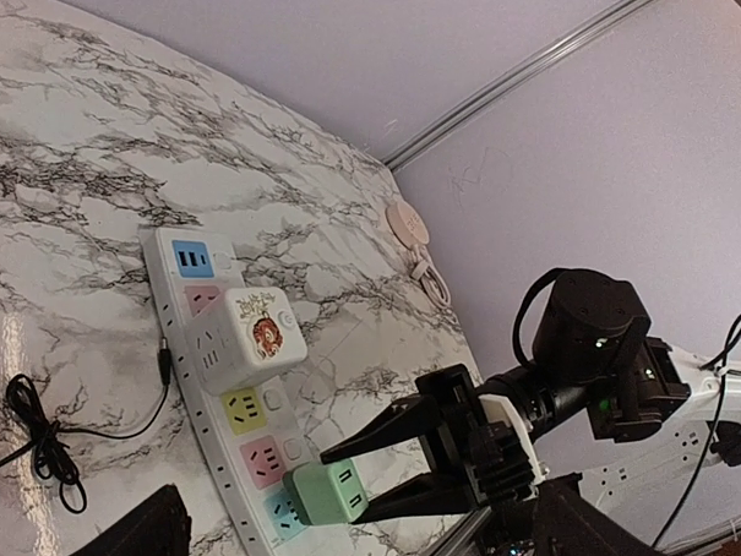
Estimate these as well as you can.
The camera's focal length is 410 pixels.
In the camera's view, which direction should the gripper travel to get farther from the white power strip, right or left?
right

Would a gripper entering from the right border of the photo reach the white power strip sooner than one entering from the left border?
no

